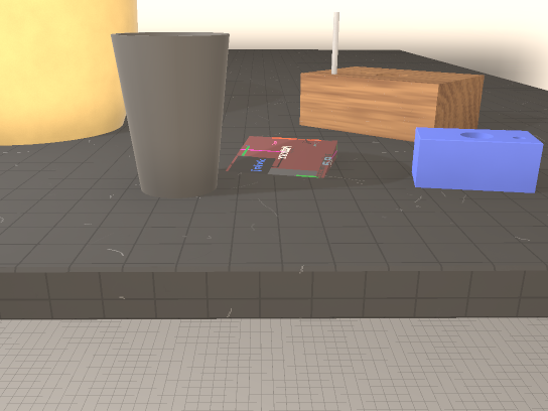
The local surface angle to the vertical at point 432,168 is 0°.
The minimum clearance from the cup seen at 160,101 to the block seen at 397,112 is 22.2 centimetres.
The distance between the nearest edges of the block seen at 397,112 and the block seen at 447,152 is 10.7 centimetres.
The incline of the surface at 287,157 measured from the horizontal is 12°.
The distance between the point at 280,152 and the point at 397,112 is 15.4 centimetres.
